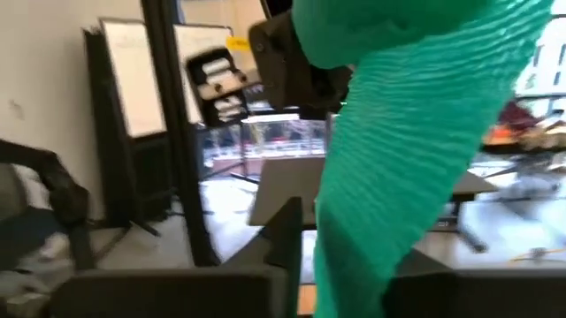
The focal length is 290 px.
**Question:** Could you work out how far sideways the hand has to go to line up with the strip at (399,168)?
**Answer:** Roughly 2.0 centimeters to the right for the strip at (399,168).

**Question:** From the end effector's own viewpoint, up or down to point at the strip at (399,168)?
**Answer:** Move the hand up.

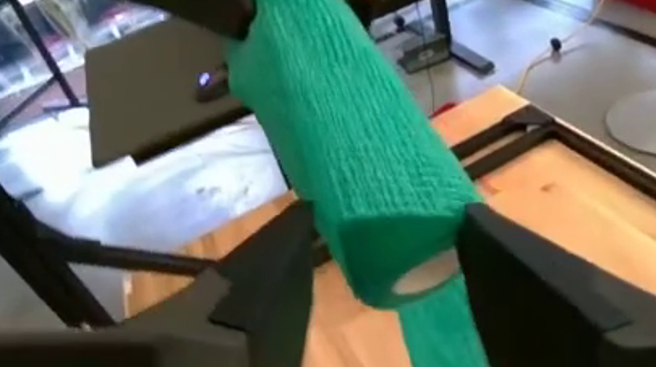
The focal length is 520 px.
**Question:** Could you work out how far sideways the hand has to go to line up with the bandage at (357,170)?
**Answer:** Roughly 0.7 centimeters to the left for the bandage at (357,170).

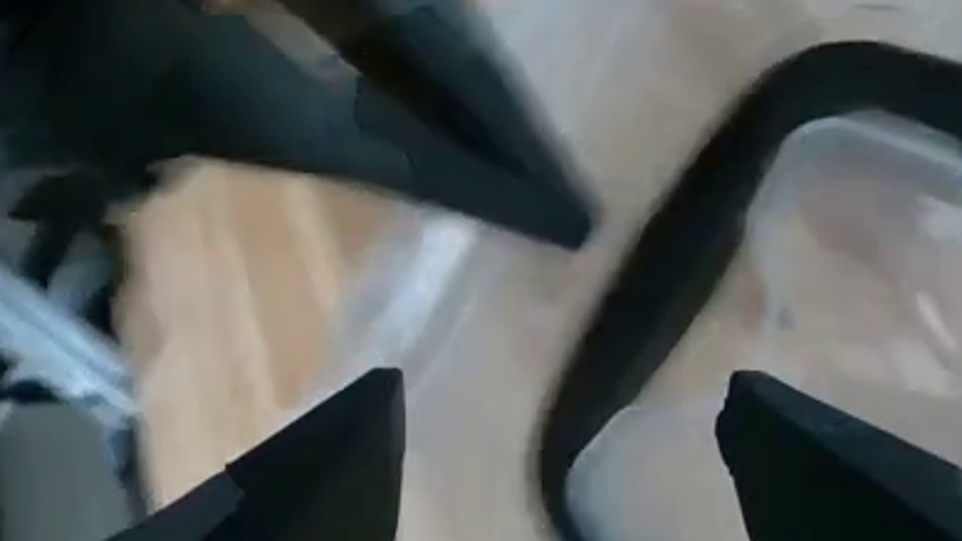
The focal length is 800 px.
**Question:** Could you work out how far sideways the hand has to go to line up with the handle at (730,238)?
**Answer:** Roughly 2.8 centimeters to the right for the handle at (730,238).

